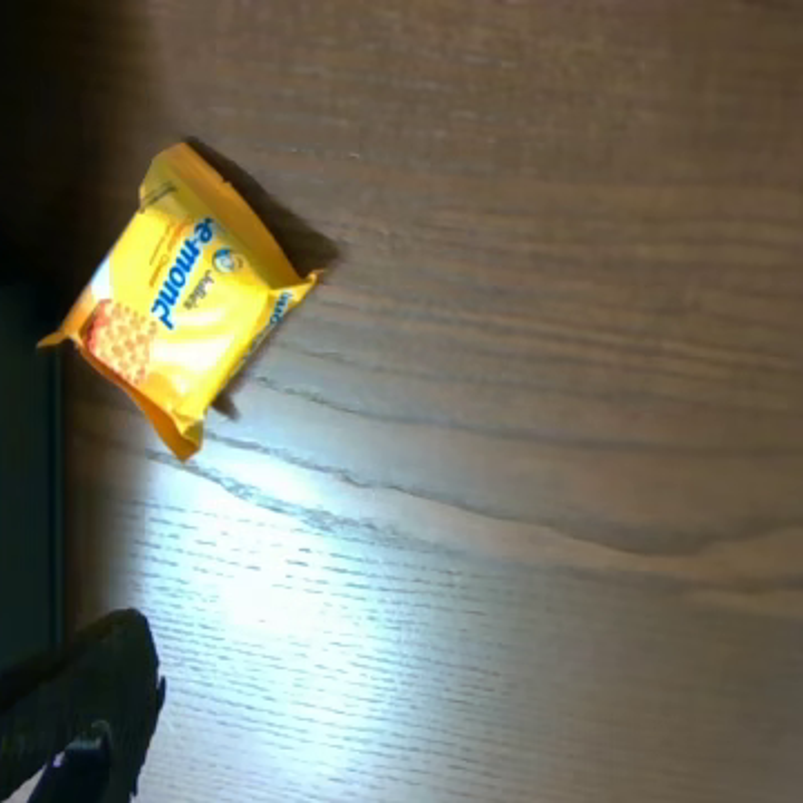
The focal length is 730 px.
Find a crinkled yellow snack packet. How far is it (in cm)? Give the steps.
Position in the image: (197, 286)
Edge pixels: (118, 384), (246, 204)
Apparent size = sqrt((246 - 118)**2 + (384 - 204)**2) = 221 px
Physical size ~ 7.0 cm
Distance = focal length * physical size / apparent size = 730 * 7.0 / 221 = 23.1 cm
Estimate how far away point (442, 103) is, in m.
0.222
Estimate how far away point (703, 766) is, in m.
0.273
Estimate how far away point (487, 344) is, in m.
0.239
